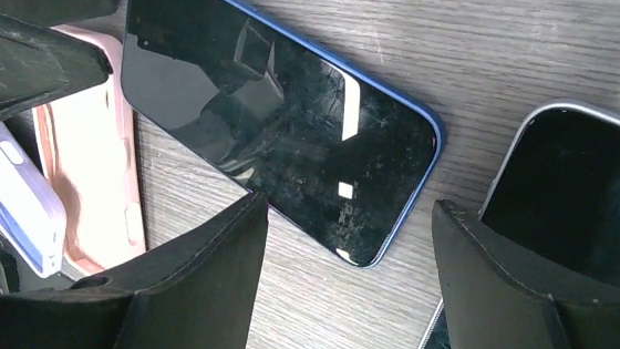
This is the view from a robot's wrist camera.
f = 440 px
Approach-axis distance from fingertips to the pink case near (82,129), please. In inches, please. 3.3 inches.
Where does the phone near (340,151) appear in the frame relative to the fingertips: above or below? Above.
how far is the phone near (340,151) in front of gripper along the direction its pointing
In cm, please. 2.1 centimeters.
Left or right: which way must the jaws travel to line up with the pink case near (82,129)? Left.
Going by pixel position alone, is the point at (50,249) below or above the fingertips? Below.
